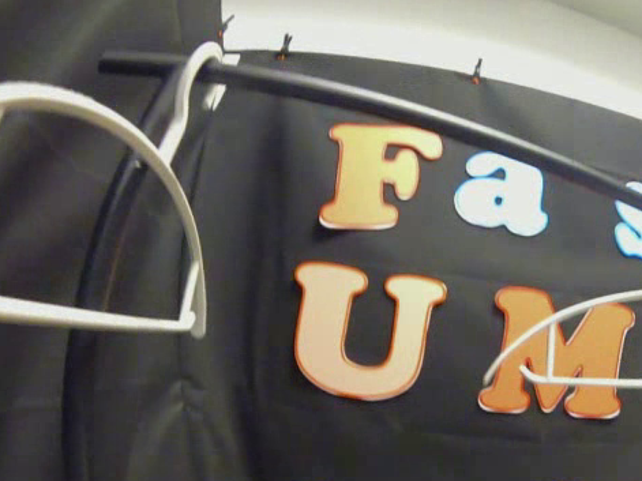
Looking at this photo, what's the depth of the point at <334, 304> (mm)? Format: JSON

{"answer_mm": 905}

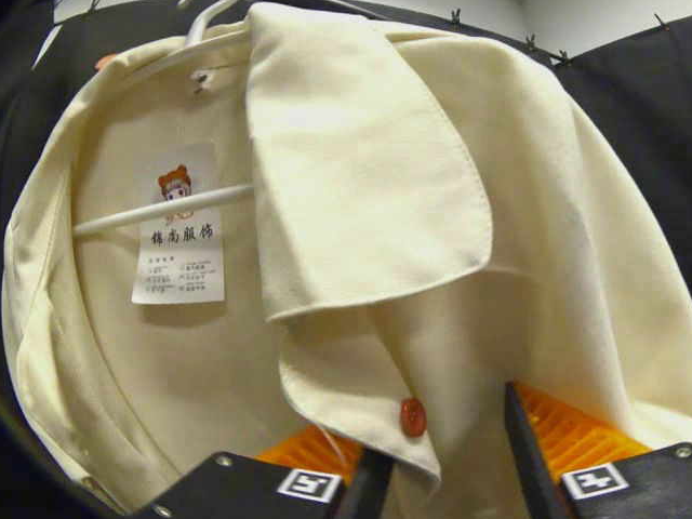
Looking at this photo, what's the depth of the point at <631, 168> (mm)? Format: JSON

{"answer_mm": 844}

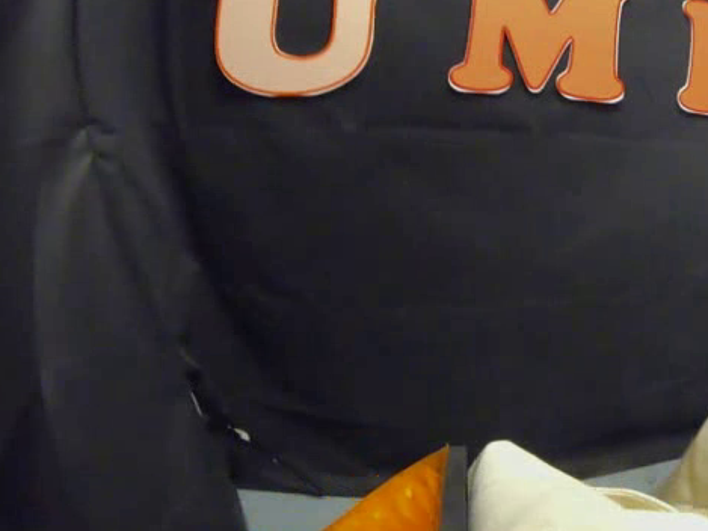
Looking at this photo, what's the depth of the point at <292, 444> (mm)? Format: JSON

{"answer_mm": 934}

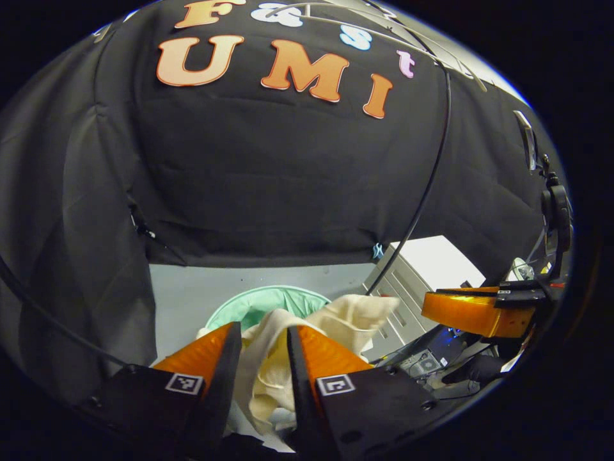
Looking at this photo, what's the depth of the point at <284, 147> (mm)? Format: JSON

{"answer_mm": 702}

